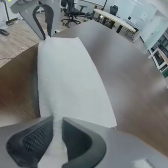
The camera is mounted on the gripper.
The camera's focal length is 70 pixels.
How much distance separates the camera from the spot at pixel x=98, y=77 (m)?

around 0.196 m

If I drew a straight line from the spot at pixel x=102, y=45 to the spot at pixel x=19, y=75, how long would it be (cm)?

around 32.6 cm

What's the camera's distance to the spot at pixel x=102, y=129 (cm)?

around 7.8 cm

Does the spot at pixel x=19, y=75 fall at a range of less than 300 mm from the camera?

yes

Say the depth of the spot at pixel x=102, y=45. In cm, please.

around 31.2 cm

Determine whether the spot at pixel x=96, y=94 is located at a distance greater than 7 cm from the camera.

yes

